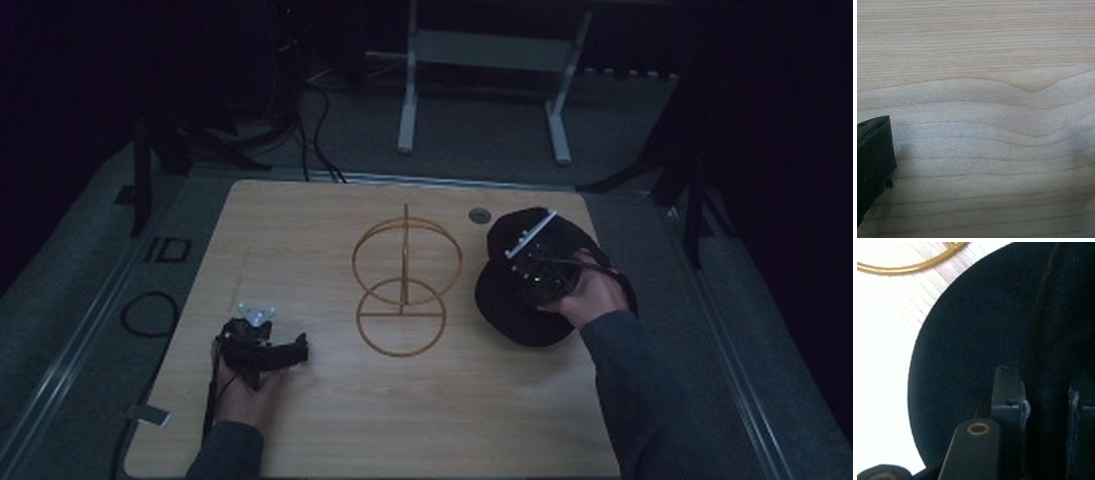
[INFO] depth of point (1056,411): 9.0 cm.
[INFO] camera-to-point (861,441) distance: 22.8 cm.
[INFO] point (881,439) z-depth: 22.7 cm.
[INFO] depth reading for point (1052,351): 9.3 cm.
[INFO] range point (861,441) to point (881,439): 1.5 cm.
